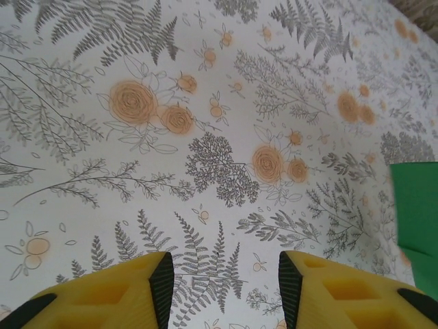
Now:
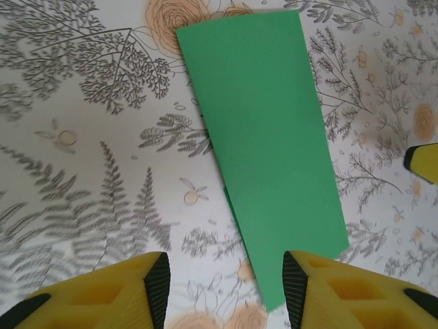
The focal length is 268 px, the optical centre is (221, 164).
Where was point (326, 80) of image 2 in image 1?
[342, 209]
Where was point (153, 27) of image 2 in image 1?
[255, 164]
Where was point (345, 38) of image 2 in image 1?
[355, 185]
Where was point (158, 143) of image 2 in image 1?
[246, 228]
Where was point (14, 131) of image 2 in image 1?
[183, 206]
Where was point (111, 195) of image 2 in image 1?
[217, 253]
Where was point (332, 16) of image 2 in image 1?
[348, 172]
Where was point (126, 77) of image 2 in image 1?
[238, 188]
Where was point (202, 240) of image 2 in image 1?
[258, 298]
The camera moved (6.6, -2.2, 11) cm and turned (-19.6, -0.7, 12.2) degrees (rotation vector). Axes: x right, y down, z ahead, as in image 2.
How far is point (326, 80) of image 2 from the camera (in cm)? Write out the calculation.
In image 1: (342, 209)
Lens distortion: small
Without the rotation = (342, 209) rotated by (19.6, 0.7, -12.2) degrees = (345, 89)
Disparity in x = 345 - 326 = 19 px
Pixels from centre = 345 - 221 = 124 px
Depth = (focal length * move right - pixels from centre * move ahead) / disparity = (268 * 6.6 - 124 * 11) / 19 = (1768.8 - 1364) / 19 = 404.8 / 19 = 21.3 cm
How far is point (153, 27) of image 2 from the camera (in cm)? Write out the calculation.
In image 1: (255, 164)
Lens distortion: small
Without the rotation = (255, 164) rotated by (19.6, 0.7, -12.2) degrees = (250, 61)
Disparity in x = 250 - 153 = 97 px
Pixels from centre = 250 - 221 = 29 px
Depth = (focal length * move right - pixels from centre * move ahead) / disparity = (268 * 6.6 - 29 * 11) / 97 = (1768.8 - 319) / 97 = 1449.8 / 97 = 14.9 cm
